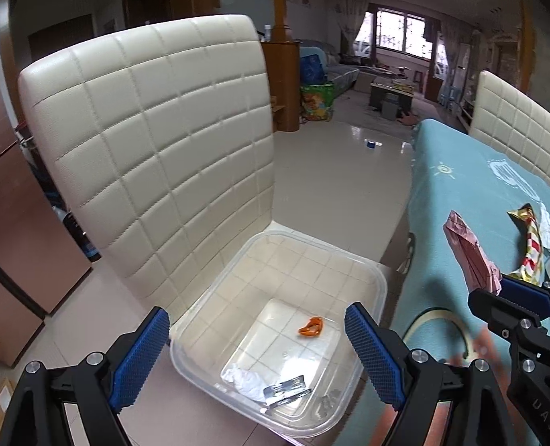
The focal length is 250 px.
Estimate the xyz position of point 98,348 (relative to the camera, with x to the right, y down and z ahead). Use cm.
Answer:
(-74.3, 52.7, 74.8)

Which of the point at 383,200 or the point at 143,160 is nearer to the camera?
the point at 143,160

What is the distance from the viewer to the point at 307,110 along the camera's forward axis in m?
2.35

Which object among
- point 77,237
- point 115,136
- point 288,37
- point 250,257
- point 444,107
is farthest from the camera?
point 444,107

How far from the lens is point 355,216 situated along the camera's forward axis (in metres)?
1.36

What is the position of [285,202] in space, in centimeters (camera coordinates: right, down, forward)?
(6.0, -12.2, 144.4)

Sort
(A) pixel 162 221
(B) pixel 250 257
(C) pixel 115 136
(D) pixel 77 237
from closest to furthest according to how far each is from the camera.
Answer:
1. (C) pixel 115 136
2. (A) pixel 162 221
3. (B) pixel 250 257
4. (D) pixel 77 237

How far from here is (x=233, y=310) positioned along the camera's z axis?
0.47 m

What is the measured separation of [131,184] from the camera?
26.5cm

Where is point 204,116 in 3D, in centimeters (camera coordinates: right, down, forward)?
(-10.3, -16.3, 33.8)

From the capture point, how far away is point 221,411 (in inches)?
25.01

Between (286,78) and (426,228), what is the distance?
2067 mm

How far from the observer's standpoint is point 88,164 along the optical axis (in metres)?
0.20

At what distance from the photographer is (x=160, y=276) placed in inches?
13.97

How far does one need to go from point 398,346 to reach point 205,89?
377 mm

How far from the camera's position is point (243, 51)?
0.34 m

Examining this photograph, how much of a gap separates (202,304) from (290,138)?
6.559 feet

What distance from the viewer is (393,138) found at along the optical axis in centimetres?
223.2

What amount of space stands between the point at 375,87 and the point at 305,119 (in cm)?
122.5

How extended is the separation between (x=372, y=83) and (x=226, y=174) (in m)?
3.16

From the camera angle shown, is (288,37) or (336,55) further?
(336,55)

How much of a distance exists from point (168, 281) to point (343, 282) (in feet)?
0.97

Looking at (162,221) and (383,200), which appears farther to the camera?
(383,200)
